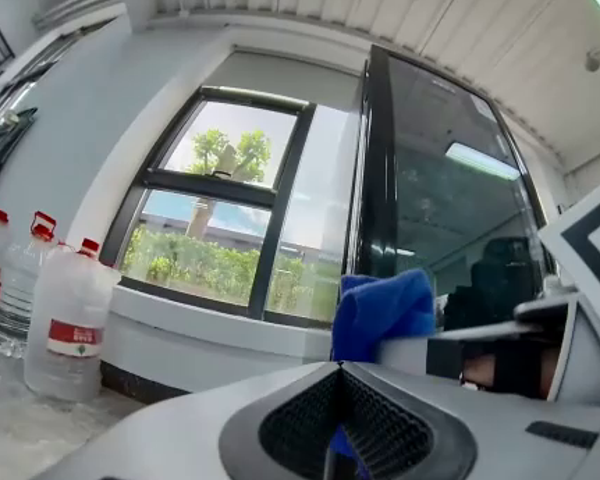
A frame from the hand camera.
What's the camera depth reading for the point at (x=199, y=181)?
Around 1.26 meters.

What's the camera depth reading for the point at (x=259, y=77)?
Around 1.57 meters.

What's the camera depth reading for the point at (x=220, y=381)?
Around 0.63 meters.

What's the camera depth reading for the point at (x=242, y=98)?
Around 1.52 meters.

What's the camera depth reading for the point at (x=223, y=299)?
Around 1.08 meters.

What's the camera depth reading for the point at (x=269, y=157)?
Around 1.38 meters.

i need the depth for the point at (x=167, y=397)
Around 0.59 meters.

